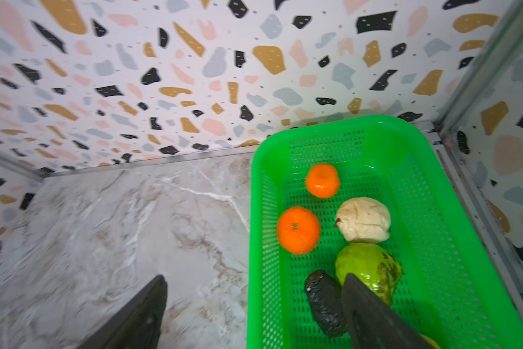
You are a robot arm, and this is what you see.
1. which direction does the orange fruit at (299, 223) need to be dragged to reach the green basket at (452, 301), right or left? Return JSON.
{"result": "right"}
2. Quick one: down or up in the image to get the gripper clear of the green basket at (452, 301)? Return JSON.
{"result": "up"}
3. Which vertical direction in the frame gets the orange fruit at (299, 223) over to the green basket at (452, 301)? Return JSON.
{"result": "down"}
